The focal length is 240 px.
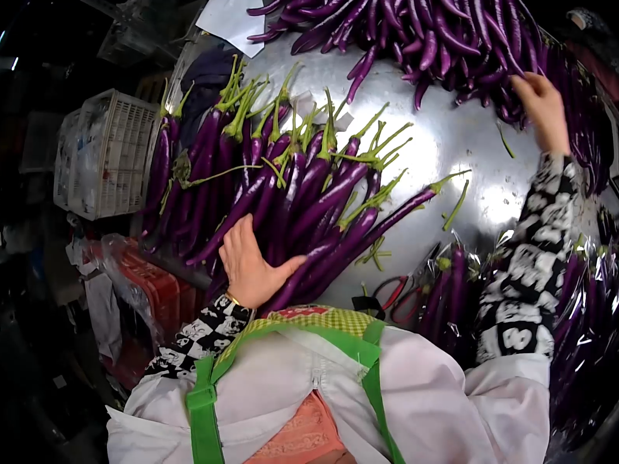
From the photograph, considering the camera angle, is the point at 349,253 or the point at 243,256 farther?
the point at 349,253

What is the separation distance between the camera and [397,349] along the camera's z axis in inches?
8.59

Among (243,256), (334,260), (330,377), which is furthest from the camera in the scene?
(334,260)

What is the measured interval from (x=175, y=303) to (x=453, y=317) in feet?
2.380

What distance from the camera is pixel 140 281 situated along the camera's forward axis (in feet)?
1.701

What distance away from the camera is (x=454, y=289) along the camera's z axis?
0.363 meters

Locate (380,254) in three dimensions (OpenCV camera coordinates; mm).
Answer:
(142, 45, 460)

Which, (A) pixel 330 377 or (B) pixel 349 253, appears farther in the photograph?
(B) pixel 349 253

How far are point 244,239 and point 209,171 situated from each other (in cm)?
15.7

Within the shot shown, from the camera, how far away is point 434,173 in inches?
16.84

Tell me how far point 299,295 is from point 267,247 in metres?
0.112

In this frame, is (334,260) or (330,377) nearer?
(330,377)

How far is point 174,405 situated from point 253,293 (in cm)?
22.6

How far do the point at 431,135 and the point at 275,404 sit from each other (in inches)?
20.17

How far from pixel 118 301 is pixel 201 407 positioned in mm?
926

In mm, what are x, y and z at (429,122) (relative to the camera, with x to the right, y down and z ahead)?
(251, -228, 412)

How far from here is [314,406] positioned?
165 mm

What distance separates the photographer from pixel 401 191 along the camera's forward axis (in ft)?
1.457

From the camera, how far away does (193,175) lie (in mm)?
436

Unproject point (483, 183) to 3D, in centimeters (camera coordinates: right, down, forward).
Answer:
(37.8, -10.6, 40.8)

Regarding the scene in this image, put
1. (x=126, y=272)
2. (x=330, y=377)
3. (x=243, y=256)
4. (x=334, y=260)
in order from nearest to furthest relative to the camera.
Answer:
(x=330, y=377), (x=243, y=256), (x=334, y=260), (x=126, y=272)

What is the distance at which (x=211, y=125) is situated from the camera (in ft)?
1.310

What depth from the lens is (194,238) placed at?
478 mm
